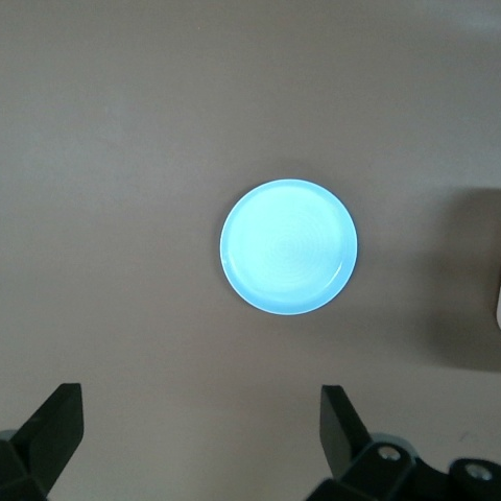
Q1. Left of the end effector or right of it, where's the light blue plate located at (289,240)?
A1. Right.

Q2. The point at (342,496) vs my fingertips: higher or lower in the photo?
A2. Lower.

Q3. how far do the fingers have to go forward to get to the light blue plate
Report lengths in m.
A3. Approximately 0.404 m.

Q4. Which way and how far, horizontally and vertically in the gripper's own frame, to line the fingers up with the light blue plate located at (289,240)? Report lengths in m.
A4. Right 0.097 m, then up 0.047 m.

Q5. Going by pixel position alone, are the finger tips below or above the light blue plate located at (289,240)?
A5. Below.

